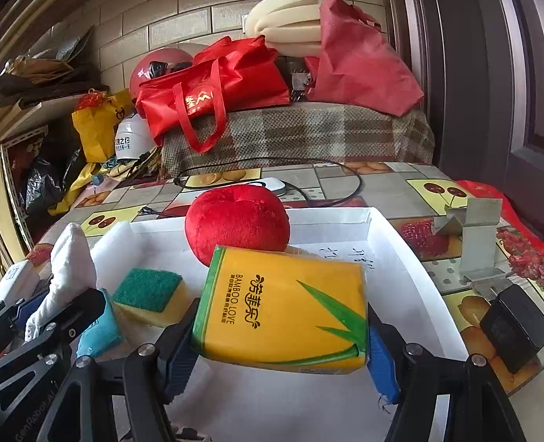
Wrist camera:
Looking at this photo, is the point at (233, 315) or the point at (448, 86) farther from where the picture was taken? point at (448, 86)
what is distance of the point at (386, 320) to the camera
Use centimetres. 16.0
Give an estimate of the distance between the point at (168, 81) and the tray floor near (322, 403). Use centimetres. 70.8
Tell me the distance from the viewpoint to the green-topped sponge. Use centimetres. 16.8
